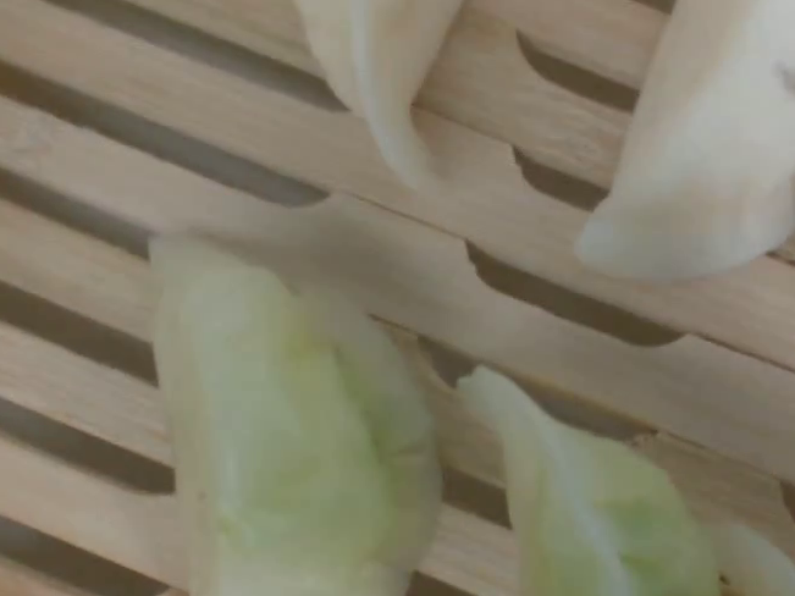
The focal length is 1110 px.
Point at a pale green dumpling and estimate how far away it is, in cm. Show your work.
Position in the image: (309, 479)
Edge pixels: (177, 477), (434, 439)
Span in pixels = √((434 - 177)² + (477 - 439)²) = 260 px
Real span ≈ 3.1 cm
Depth = focal length · real span / span in pixels = 1110 · 3.1 / 260 = 13.2 cm
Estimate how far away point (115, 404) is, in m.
0.142
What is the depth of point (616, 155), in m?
0.139
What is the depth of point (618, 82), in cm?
13.9
